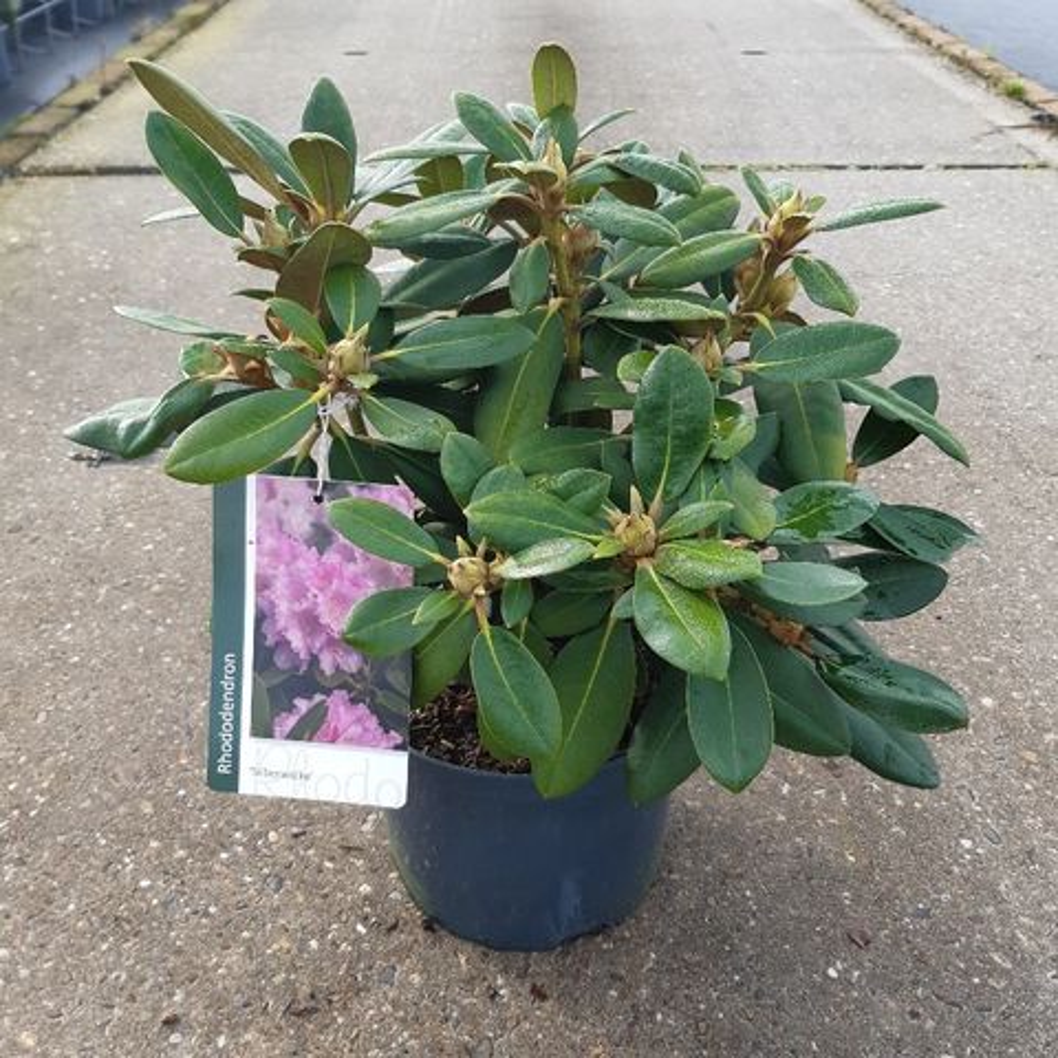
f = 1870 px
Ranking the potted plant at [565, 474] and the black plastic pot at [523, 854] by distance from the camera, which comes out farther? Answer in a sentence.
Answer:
Checking the potted plant at [565, 474] against the black plastic pot at [523, 854], the farther from the camera turns out to be the black plastic pot.
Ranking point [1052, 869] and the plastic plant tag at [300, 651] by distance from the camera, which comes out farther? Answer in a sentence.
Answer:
Checking point [1052, 869] against the plastic plant tag at [300, 651], the farther from the camera turns out to be point [1052, 869].
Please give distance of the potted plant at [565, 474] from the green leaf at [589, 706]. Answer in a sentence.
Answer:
The distance separating the potted plant at [565, 474] and the green leaf at [589, 706] is roughly 146 millimeters.
